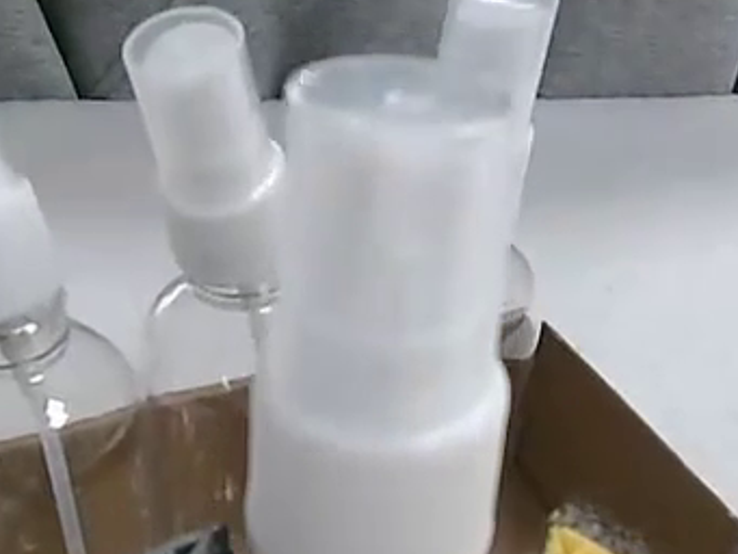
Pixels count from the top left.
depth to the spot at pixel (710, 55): 55.5 centimeters.
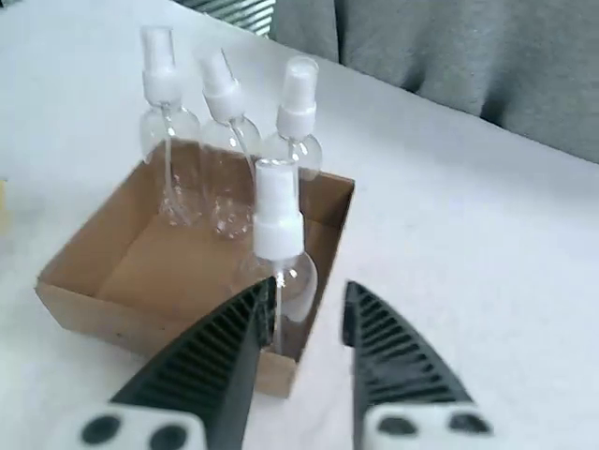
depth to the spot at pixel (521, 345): 29.3 centimeters.
